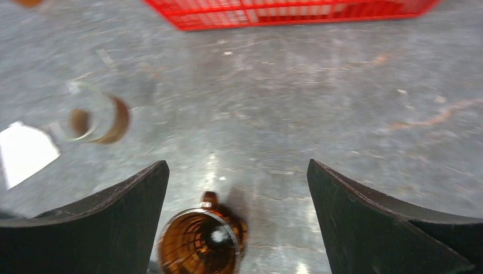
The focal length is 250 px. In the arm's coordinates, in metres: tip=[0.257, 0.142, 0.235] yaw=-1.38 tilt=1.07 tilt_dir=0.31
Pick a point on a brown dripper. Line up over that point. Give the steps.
Brown dripper: pixel (203, 235)
Spot straight below the gripper: (270, 174)
Gap right in the picture ≈ -0.101 m
Gap up in the picture ≈ -0.090 m
Picture right, in the arm's axes = (cos(yaw), sin(yaw)) = (cos(-1.38), sin(-1.38)) = (0.190, -0.982)
Picture up, in the arm's axes = (-sin(yaw), cos(yaw)) = (0.982, 0.190)
Move = gap right · picture right + gap up · picture up = -0.101 · (0.190, -0.982) + (-0.090) · (0.982, 0.190) = (-0.108, 0.082) m
Target = tip + move = (0.257, 0.142) + (-0.108, 0.082) = (0.149, 0.224) m
Length of the move = √((-0.108)² + 0.082²) = 0.136 m
Lined up already (within 0.02 m)? 0.136 ≥ 0.02, so no
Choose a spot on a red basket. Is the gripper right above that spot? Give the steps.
Red basket: pixel (193, 14)
Spot straight below the gripper: (270, 174)
Gap right in the picture ≈ -0.101 m
Gap up in the picture ≈ 0.233 m
Picture right, in the arm's axes = (cos(yaw), sin(yaw)) = (cos(-1.38), sin(-1.38)) = (0.190, -0.982)
Picture up, in the arm's axes = (-sin(yaw), cos(yaw)) = (0.982, 0.190)
Move = gap right · picture right + gap up · picture up = -0.101 · (0.190, -0.982) + 0.233 · (0.982, 0.190) = (0.210, 0.143) m
Target = tip + move = (0.257, 0.142) + (0.210, 0.143) = (0.467, 0.285) m
Length of the move = √(0.210² + 0.143²) = 0.254 m
Lined up (within 0.02 m)? 0.254 ≥ 0.02, so no
